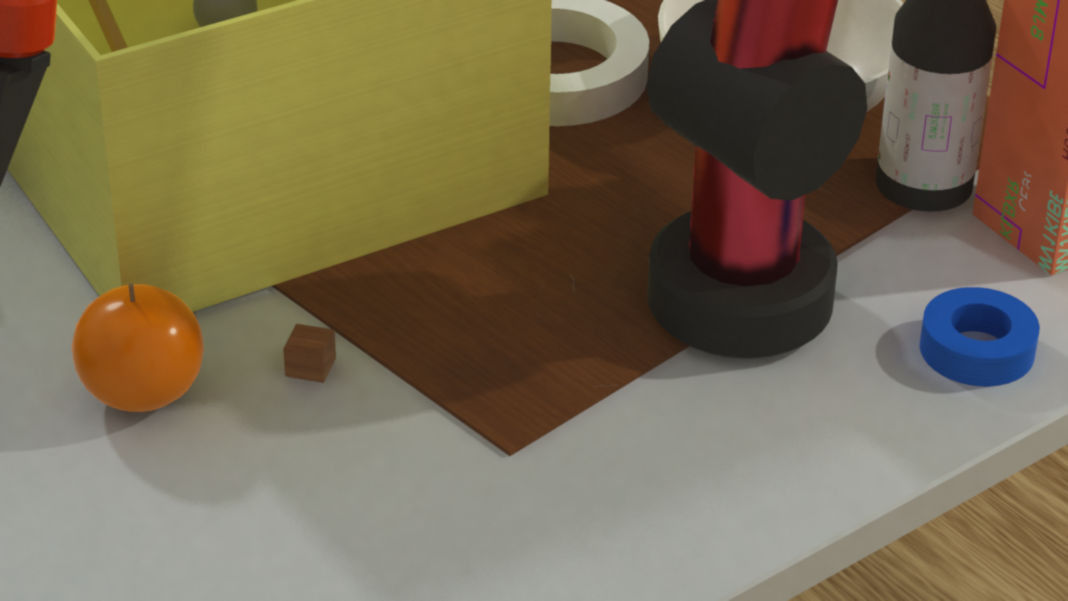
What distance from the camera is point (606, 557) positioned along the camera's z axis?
3.885 ft

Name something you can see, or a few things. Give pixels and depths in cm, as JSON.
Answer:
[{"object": "block", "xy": [310, 353], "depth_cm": 127.4}]

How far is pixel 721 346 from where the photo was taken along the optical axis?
129.3 centimetres

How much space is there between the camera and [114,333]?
4.026 feet

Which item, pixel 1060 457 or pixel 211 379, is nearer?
pixel 211 379

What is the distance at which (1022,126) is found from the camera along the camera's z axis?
1345 mm

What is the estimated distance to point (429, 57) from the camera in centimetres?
131.6

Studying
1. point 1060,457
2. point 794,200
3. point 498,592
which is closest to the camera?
point 498,592

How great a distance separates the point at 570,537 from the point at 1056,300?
0.329 metres

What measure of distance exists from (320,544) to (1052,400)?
389 millimetres

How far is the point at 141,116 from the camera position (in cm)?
124.0

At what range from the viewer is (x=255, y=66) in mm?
1260

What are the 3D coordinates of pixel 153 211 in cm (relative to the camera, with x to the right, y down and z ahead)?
(-19.7, -4.6, 127.6)

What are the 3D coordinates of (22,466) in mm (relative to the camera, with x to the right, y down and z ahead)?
(-255, 83, 1231)

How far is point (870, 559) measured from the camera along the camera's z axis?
6.794ft

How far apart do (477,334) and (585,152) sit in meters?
0.183

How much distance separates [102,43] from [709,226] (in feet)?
1.499

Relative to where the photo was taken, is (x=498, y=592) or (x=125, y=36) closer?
(x=498, y=592)
